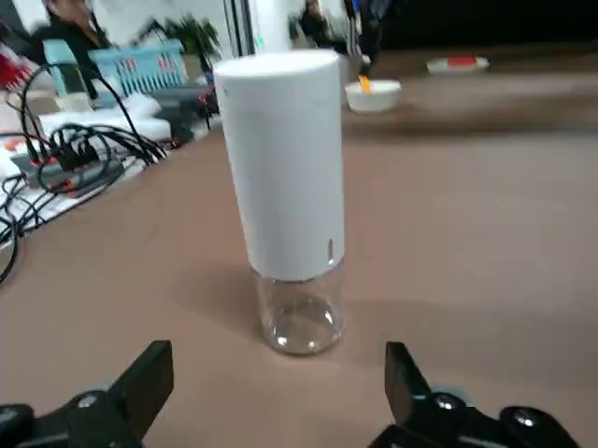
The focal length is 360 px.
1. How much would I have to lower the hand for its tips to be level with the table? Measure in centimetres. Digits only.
7.6
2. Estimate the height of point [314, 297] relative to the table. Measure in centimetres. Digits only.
4.7
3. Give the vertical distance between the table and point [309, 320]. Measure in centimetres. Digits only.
2.8
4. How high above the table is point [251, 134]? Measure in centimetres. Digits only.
15.3
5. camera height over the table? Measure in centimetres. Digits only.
19.9
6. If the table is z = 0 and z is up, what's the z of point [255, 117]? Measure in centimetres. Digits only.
16.1
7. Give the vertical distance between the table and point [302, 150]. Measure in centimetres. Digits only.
14.3
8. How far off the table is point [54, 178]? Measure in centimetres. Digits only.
2.3
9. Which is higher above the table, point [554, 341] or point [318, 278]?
point [318, 278]
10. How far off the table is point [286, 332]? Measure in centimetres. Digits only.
1.8
